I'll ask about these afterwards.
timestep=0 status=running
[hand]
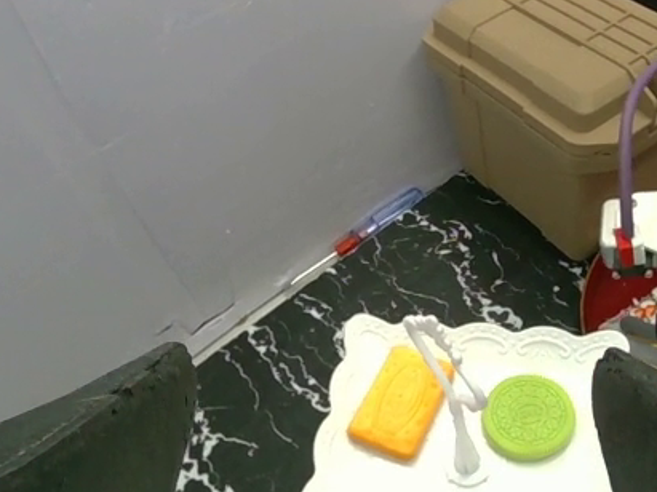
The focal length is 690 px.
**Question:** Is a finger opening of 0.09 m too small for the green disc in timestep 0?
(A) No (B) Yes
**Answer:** A

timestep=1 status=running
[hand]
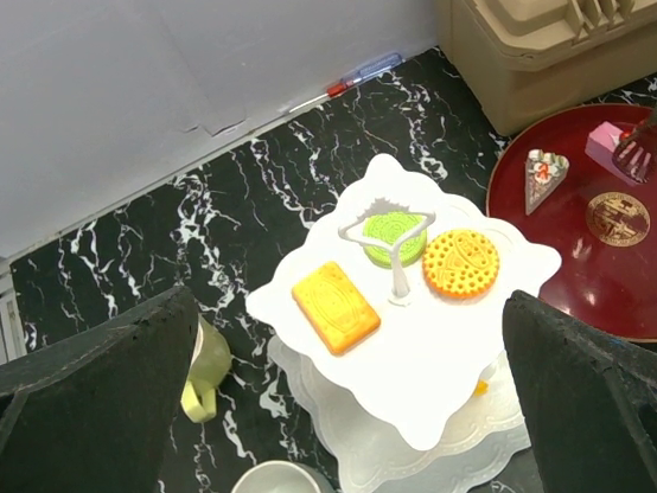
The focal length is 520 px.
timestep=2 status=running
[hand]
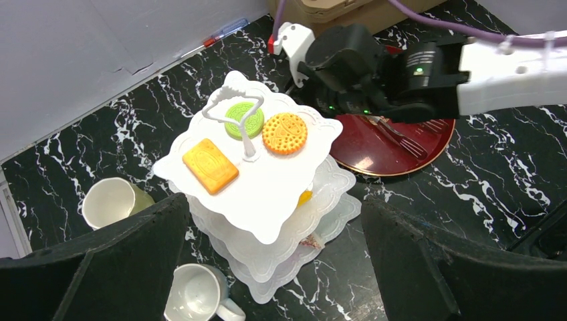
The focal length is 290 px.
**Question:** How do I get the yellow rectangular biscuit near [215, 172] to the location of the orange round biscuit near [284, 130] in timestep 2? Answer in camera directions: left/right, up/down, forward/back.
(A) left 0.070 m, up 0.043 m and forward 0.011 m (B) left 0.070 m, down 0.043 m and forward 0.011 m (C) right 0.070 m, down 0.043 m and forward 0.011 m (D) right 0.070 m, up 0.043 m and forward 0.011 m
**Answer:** D

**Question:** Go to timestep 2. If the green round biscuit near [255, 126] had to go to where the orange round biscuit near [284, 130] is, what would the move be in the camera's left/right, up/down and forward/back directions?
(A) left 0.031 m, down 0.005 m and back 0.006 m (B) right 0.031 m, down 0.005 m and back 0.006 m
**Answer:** B

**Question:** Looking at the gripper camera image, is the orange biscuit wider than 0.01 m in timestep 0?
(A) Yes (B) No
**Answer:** A

